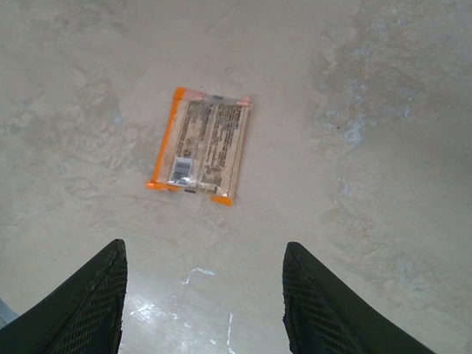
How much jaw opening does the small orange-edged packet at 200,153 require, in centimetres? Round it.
7 centimetres
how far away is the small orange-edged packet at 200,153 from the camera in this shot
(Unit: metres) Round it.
0.30 metres
